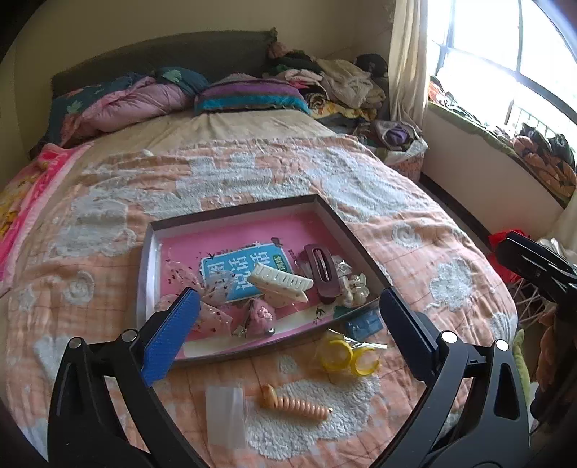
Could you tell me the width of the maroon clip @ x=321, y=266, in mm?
Looks like 34 mm.
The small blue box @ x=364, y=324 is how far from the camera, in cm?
That's 23.2 cm.
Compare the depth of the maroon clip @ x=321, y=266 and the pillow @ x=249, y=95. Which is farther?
The pillow is deeper.
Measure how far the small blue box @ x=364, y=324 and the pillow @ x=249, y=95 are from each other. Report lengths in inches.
Roughly 44.4 in in a straight line.
